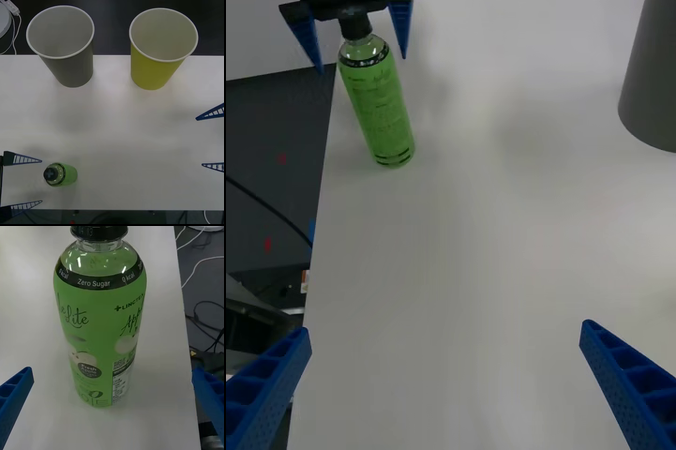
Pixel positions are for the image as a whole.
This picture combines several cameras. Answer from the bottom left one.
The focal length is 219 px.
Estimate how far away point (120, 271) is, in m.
0.124
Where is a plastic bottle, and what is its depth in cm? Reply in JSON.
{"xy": [99, 299], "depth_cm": 12.5}
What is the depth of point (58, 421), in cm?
22.5
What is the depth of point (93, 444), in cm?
21.2
